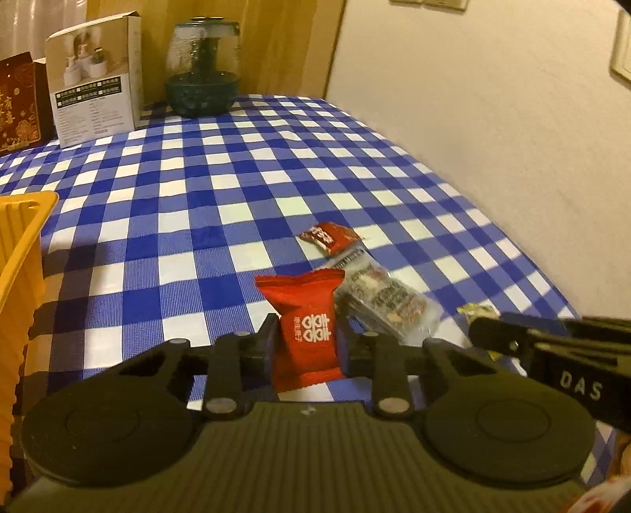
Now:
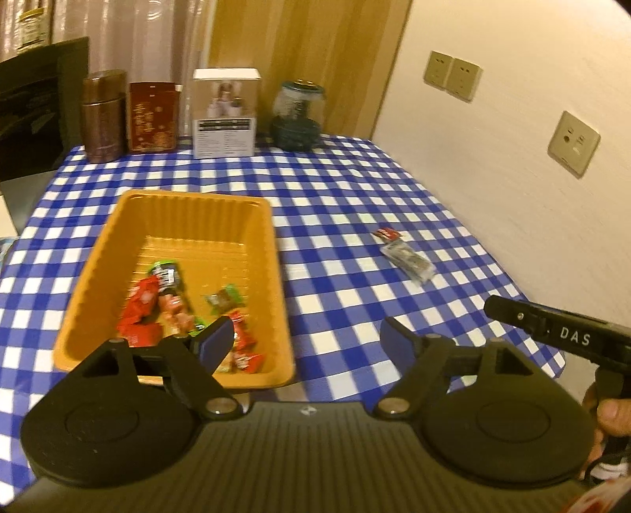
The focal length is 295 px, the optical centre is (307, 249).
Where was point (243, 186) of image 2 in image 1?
[94, 176]
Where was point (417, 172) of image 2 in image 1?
[392, 131]
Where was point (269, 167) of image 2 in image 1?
[148, 142]
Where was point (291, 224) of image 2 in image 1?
[131, 235]
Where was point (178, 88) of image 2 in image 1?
[40, 59]
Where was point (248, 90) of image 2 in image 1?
[112, 35]
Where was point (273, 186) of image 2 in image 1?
[138, 170]
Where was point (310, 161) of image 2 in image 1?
[218, 127]
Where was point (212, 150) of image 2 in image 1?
[79, 132]
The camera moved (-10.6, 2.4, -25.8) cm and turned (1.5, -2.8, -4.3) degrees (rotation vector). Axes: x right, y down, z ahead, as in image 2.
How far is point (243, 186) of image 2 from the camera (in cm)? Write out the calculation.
In image 1: (94, 176)
Lens distortion: too large to triangulate
Depth ≈ 53.8 cm
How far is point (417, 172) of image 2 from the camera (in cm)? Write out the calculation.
In image 1: (392, 131)
Lens distortion: too large to triangulate
Depth ≈ 71.5 cm
